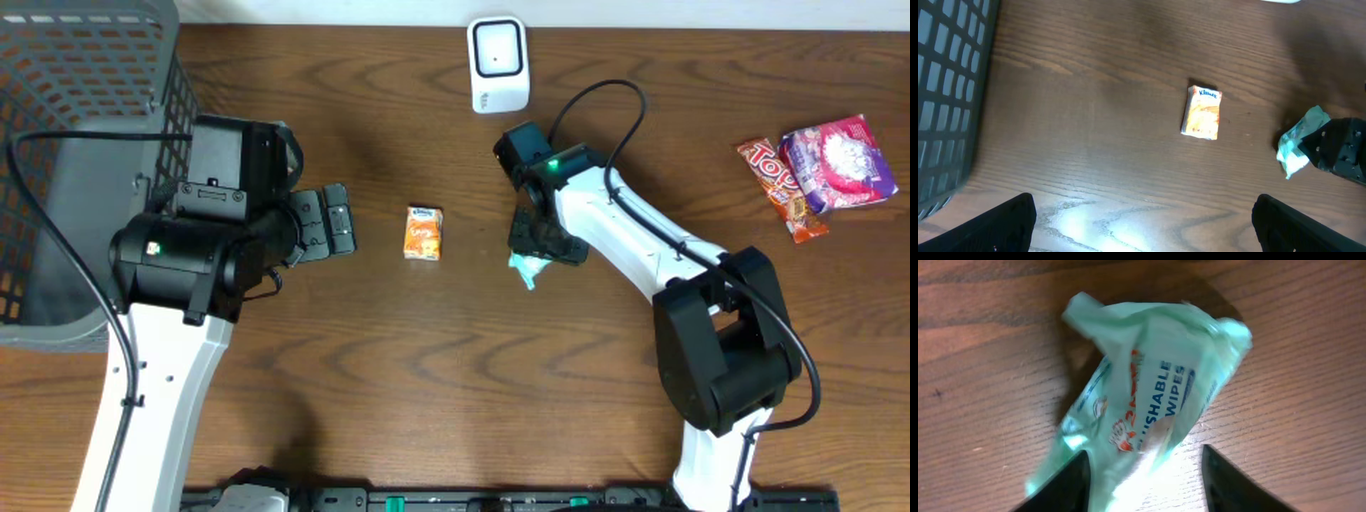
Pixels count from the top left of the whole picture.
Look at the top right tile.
Along the camera's viewing axis, the tissue pack @ (1202, 112) is 333 mm out.
The distance between the camera and the spot at pixel (1171, 186) comes out to 353 mm.
Checking the spot at pixel (929, 72) against the spot at pixel (1251, 37), the one with less depth is the spot at pixel (929, 72).
The picture puts the wipes pack @ (1290, 146) at a depth of 356 mm.
The spot at pixel (1236, 149) appears at a camera distance of 371 mm.
The camera is separated from the spot at pixel (1123, 222) by 340 mm.
From the lens, the spot at pixel (1178, 117) is about 360 mm away.
